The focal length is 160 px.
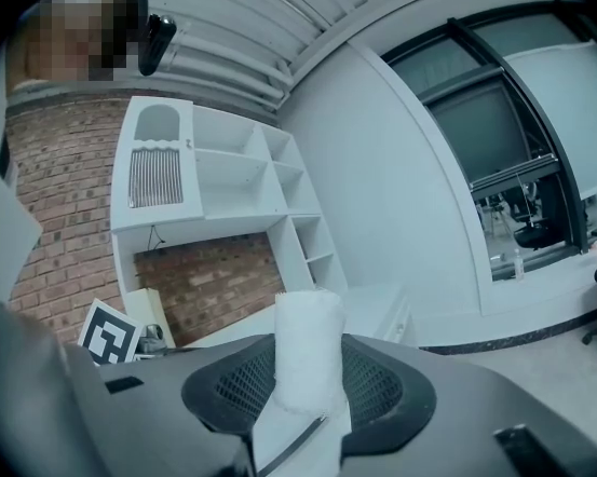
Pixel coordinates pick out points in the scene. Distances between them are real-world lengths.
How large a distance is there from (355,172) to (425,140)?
502 mm

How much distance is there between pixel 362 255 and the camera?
1.112m

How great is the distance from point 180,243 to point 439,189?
1370 mm

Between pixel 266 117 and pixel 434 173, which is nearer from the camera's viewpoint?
pixel 434 173

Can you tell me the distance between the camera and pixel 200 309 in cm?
66.6

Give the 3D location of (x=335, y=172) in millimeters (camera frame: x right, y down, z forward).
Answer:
(270, -509, 1183)

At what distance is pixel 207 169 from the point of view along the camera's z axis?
28.53 inches

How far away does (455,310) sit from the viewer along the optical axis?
0.697 meters

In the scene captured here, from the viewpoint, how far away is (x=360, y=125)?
1002mm

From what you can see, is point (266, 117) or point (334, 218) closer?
point (334, 218)

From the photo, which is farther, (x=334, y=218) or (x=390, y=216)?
(x=334, y=218)

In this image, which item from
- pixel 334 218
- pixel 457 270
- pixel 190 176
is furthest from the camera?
pixel 334 218

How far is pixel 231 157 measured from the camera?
713 mm

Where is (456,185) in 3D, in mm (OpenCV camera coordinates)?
(875, -327, 665)

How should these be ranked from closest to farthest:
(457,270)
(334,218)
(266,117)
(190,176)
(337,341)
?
(337,341), (190,176), (457,270), (334,218), (266,117)

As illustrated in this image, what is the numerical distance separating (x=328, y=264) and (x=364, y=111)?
3.652 ft

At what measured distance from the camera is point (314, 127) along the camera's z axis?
4.112 ft

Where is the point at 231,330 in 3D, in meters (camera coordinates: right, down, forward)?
(-0.308, 0.405, 0.645)

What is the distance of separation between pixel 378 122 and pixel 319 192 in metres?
0.678

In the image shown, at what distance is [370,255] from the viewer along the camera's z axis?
3.507 ft

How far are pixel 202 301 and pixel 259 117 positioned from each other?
164.3 centimetres

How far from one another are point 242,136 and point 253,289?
92.1cm

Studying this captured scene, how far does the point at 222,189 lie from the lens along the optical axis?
34.06 inches
